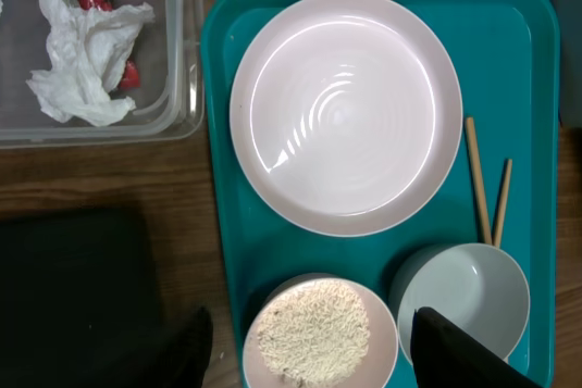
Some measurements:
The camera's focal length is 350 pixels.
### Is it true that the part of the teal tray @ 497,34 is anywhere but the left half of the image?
yes

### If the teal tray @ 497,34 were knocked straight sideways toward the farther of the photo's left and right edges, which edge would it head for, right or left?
left

